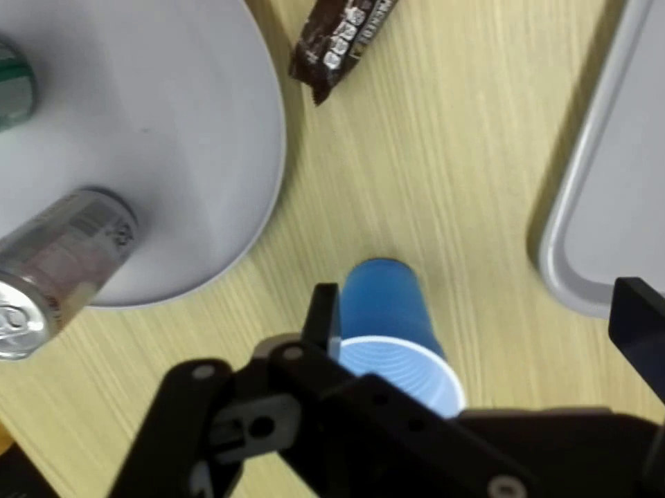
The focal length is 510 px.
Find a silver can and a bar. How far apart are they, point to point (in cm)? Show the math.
Silver can: pixel (68, 241), depth ≈ 27.9 cm
Bar: pixel (341, 44), depth ≈ 26.8 cm
Gap in the image plane ≈ 18.4 cm
Depth gap = 27.9 - 26.8 = 1.1 cm
Straight-line distance = √(gap in the image plane² + depth gap²) = √(18.4² + 1.1²) = 18.4 cm
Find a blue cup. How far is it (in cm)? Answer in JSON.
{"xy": [382, 303], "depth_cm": 28.4}
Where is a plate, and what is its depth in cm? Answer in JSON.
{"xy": [210, 159], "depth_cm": 32.3}
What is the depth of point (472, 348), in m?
0.39
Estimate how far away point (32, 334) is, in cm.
25.6
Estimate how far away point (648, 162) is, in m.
0.32
